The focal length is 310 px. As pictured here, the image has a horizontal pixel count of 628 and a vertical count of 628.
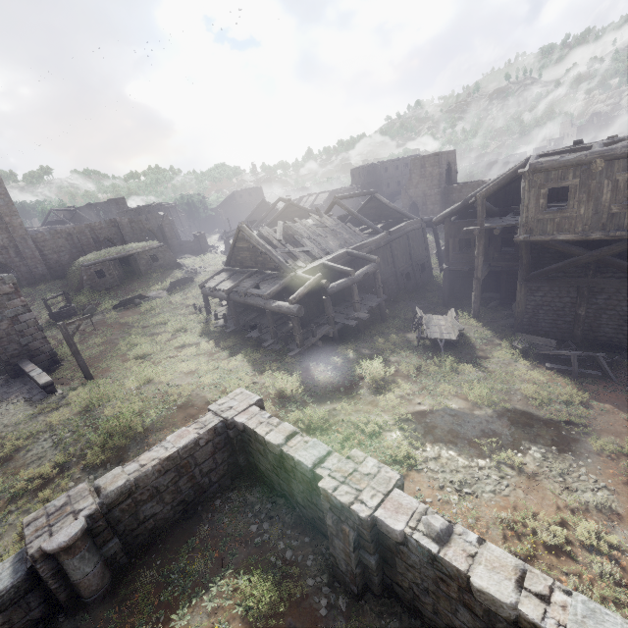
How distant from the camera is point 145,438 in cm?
1183

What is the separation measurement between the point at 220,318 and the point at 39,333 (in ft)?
34.2

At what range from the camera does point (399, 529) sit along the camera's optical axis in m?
5.61

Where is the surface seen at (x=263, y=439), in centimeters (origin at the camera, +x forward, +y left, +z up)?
(852, 137, -339)

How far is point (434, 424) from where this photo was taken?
11.6m

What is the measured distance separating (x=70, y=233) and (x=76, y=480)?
3489cm

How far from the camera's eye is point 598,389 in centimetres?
1239

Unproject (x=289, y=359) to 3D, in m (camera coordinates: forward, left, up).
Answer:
(16.03, 1.23, -2.33)

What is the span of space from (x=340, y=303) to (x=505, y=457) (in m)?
13.2

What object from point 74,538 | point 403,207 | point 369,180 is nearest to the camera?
point 74,538

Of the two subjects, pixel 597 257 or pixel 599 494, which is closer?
pixel 599 494

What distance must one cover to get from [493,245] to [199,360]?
1887 cm

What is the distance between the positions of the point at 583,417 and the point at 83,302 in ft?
117

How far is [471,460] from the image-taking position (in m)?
9.90

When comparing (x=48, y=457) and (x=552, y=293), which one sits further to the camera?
(x=552, y=293)

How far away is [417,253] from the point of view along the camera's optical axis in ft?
87.7

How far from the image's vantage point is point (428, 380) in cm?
1421

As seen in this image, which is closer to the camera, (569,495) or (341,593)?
(341,593)

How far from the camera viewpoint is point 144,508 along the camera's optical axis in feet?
26.7

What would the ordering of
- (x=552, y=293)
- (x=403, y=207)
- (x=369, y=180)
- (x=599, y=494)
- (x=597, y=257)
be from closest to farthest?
(x=599, y=494)
(x=597, y=257)
(x=552, y=293)
(x=403, y=207)
(x=369, y=180)

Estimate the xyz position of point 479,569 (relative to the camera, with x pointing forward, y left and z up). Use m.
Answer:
(4.88, -2.57, -3.97)

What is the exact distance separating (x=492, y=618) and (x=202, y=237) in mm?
49793

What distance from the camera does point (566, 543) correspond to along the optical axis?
7.42 m
